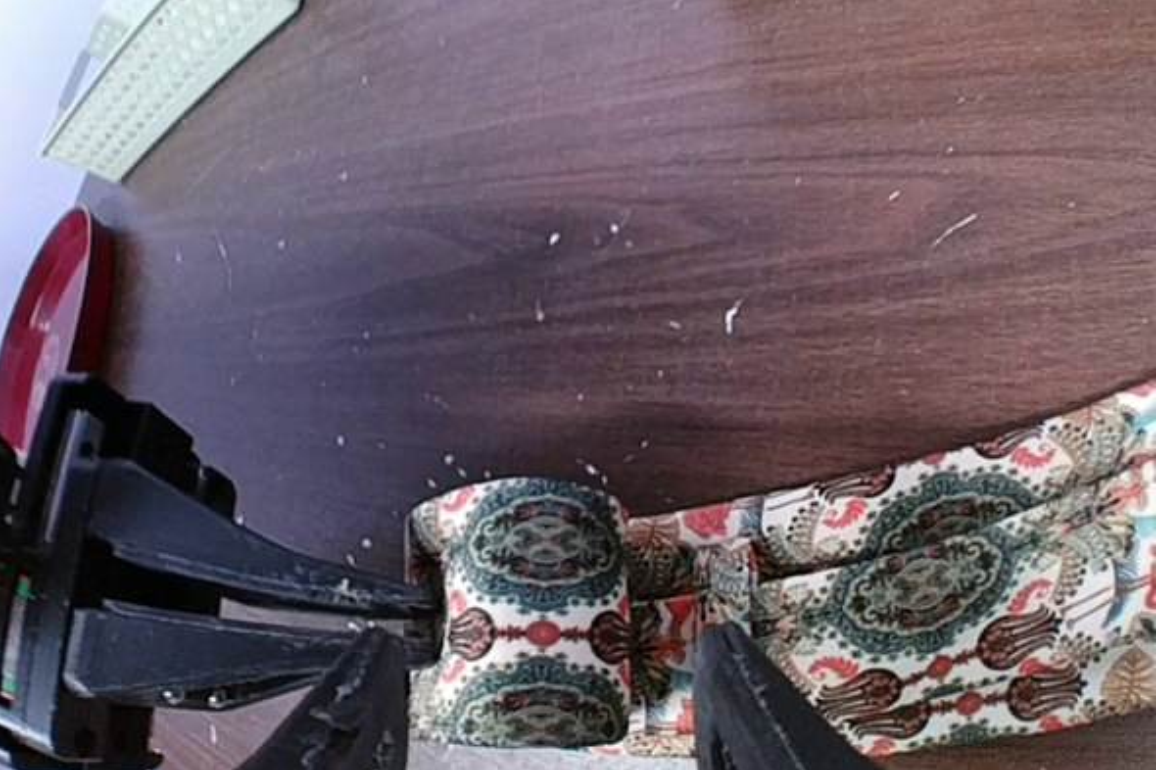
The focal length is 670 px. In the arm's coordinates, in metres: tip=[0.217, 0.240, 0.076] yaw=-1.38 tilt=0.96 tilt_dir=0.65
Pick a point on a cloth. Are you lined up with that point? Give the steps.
Cloth: pixel (957, 596)
Spot straight below the gripper: (692, 627)
Offset right in the picture ≈ 0.060 m
Offset up in the picture ≈ 0.001 m
Picture right, in the arm's axes = (cos(yaw), sin(yaw)) = (cos(-1.38), sin(-1.38)) = (0.190, -0.982)
Picture up, in the arm's axes = (-sin(yaw), cos(yaw)) = (0.982, 0.190)
Move = offset right × picture right + offset up × picture up = 0.060 × (0.190, -0.982) + 0.001 × (0.982, 0.190) = (0.012, -0.059) m
New position = tip + move = (0.217, 0.240) + (0.012, -0.059) = (0.229, 0.181) m
Length of the move = √(0.012² + (-0.059)²) = 0.060 m
Lined up (within 0.02 m)? 0.060 ≥ 0.02, so no
